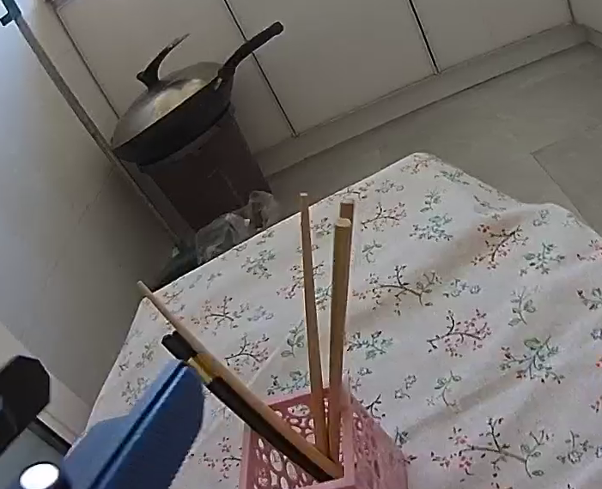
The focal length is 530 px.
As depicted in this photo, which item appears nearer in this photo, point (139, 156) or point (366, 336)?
point (366, 336)

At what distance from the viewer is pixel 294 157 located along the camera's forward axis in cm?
141.4

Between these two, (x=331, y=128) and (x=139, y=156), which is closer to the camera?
(x=139, y=156)

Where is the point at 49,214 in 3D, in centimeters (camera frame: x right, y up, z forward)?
(-48.7, 5.0, 93.4)

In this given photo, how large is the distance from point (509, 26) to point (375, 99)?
0.40 m

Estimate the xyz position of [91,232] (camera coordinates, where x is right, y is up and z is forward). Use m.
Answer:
(-0.443, 0.020, 1.052)

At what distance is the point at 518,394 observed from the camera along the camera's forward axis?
0.35 metres

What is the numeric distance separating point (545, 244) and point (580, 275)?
58mm

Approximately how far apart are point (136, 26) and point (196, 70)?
0.26 metres

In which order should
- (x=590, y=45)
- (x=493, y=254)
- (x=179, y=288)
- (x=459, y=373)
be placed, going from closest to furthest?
(x=459, y=373)
(x=493, y=254)
(x=179, y=288)
(x=590, y=45)

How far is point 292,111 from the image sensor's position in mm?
1335

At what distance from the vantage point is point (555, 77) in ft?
3.86

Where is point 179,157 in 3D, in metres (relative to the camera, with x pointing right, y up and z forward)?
(-0.257, 0.177, 1.079)

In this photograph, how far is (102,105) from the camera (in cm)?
127.3

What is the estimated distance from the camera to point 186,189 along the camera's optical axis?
1.14m

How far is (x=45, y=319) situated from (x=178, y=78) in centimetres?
56.9

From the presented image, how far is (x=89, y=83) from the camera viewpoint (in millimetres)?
1244

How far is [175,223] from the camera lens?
1.17m

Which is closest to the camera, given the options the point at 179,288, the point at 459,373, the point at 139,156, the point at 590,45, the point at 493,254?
the point at 459,373

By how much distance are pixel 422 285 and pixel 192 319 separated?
285mm

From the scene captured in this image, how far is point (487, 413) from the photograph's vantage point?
1.164 feet

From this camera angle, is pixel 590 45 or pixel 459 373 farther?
pixel 590 45

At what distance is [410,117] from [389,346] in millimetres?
1017
